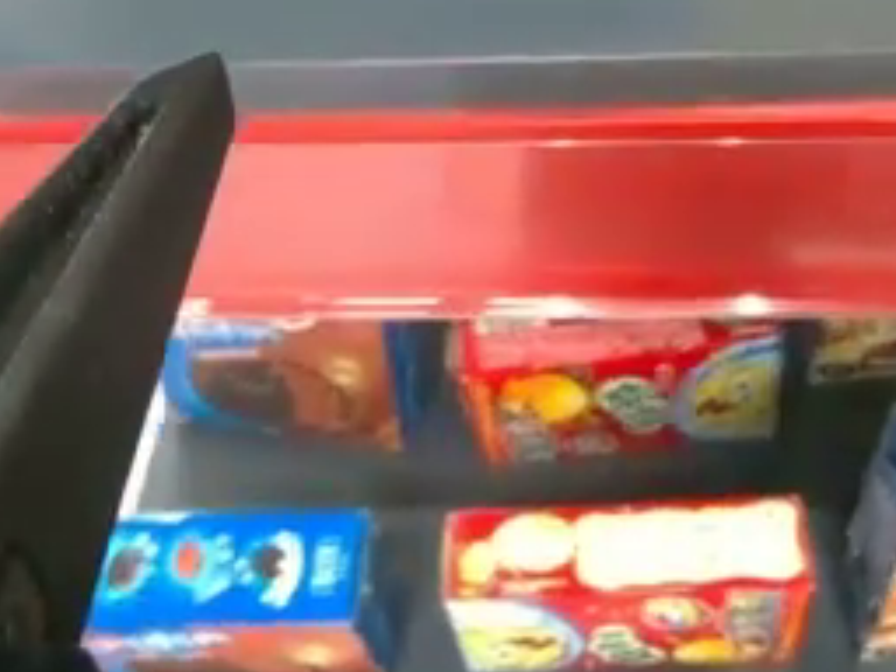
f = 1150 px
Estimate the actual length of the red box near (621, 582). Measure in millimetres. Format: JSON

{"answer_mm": 149}

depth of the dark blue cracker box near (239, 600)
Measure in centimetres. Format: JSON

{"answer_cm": 46}

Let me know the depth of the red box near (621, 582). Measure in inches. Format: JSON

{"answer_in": 18}

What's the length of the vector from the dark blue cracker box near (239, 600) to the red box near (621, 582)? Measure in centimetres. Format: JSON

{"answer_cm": 15}

